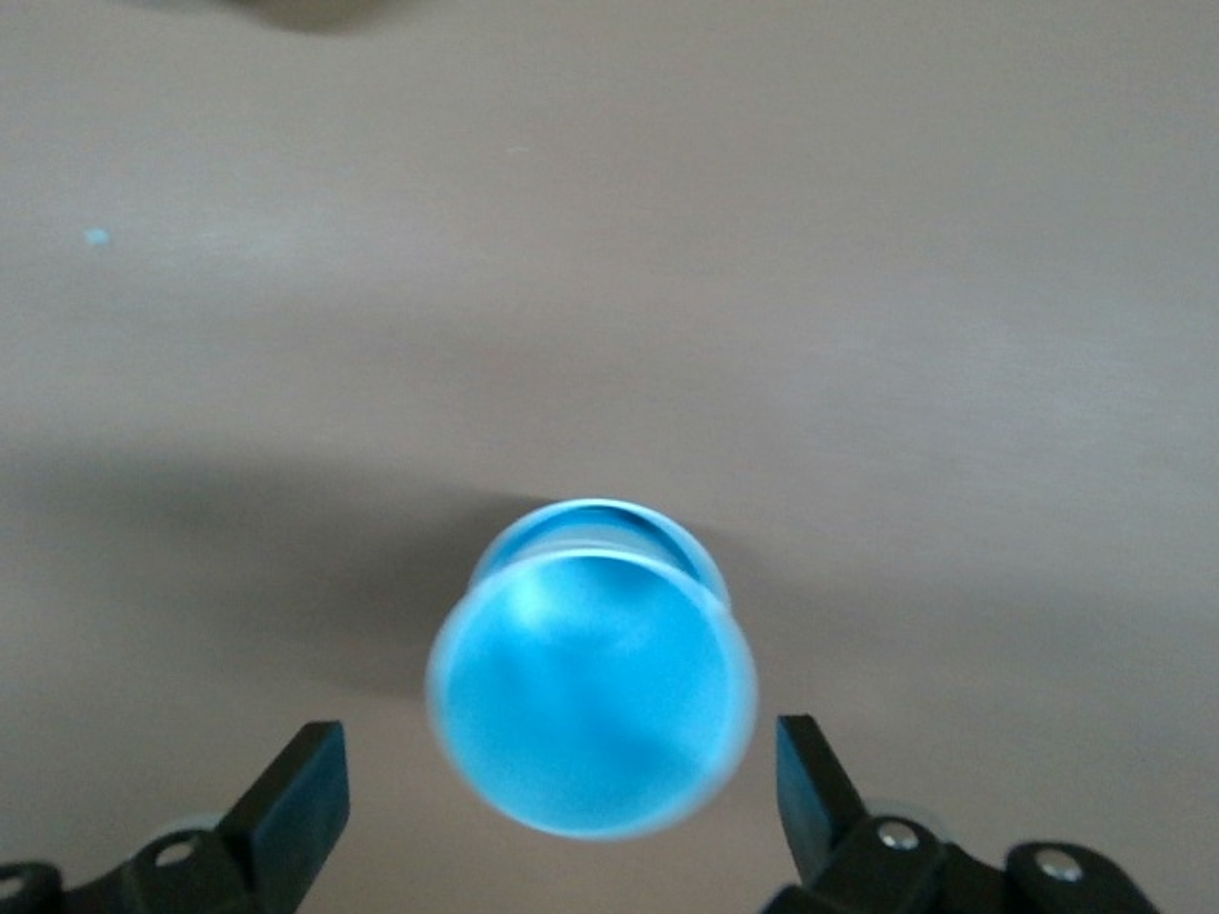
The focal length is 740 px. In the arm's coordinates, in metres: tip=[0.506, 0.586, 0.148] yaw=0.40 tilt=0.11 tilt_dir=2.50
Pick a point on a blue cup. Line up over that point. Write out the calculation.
Blue cup: pixel (595, 686)
Spot straight below the gripper: (602, 607)
Offset right in the image ~ -0.003 m
Offset up in the image ~ -0.028 m
Image right, in the arm's axes = (cos(yaw), sin(yaw)) = (cos(0.40), sin(0.40)) = (0.921, 0.389)
Image up, in the arm's axes = (-sin(yaw), cos(yaw)) = (-0.389, 0.921)
Move = offset right * image right + offset up * image up = -0.003 * (0.921, 0.389) + (-0.028) * (-0.389, 0.921) = (0.008, -0.027) m
Goal = tip + move = (0.506, 0.586) + (0.008, -0.027) = (0.514, 0.559) m
Distance to move = sqrt(0.008**2 + (-0.027)**2) = 0.028 m
Lined up to begin with (within 0.02 m)? 0.028 >= 0.02, so no
